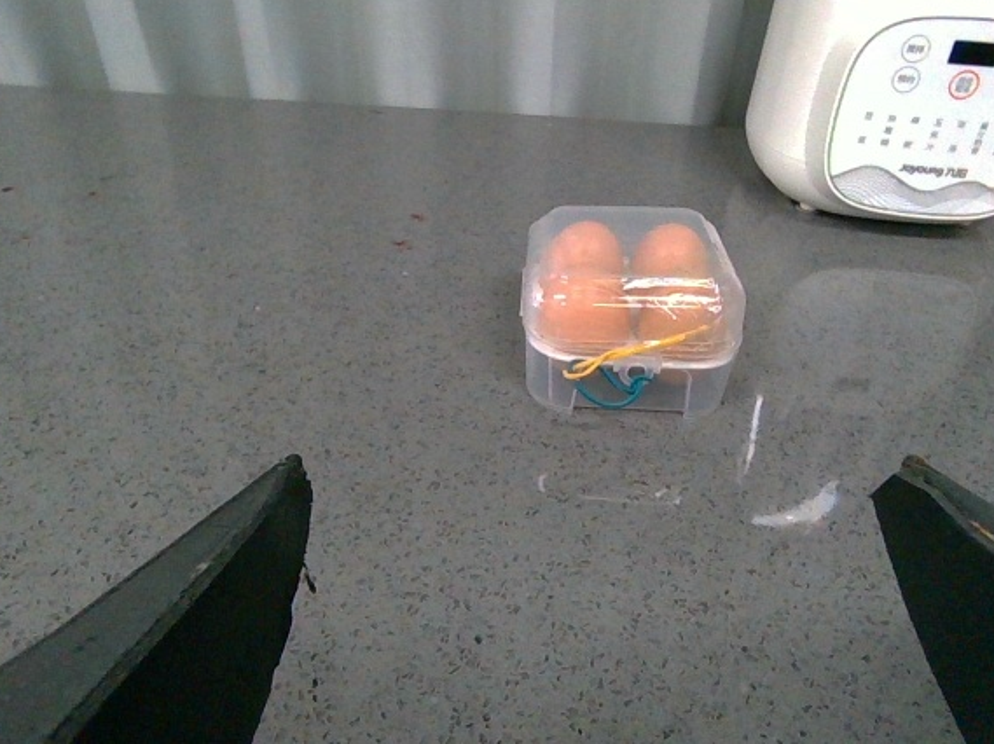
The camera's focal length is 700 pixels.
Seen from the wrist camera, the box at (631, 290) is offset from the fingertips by 35mm to the right.
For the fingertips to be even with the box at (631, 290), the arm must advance 199mm.
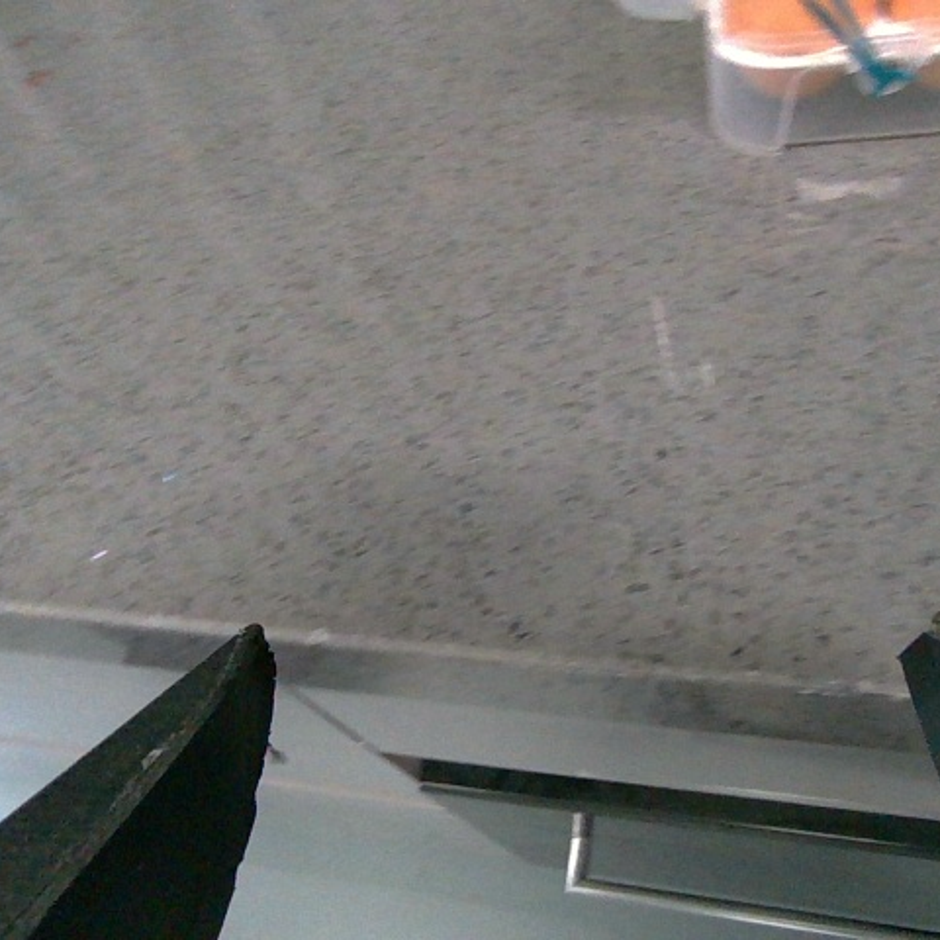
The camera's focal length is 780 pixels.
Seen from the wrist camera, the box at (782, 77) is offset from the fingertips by 70mm to the right.
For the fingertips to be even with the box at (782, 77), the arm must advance 179mm.
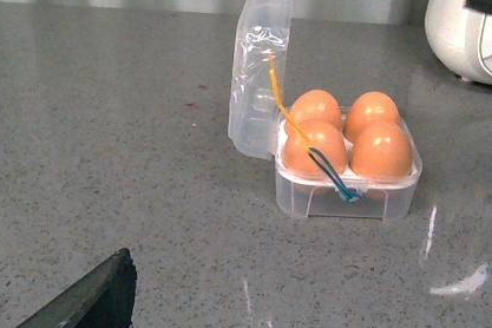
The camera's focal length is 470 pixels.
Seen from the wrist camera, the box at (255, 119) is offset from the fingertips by 27mm to the left.
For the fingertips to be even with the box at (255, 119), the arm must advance 197mm.
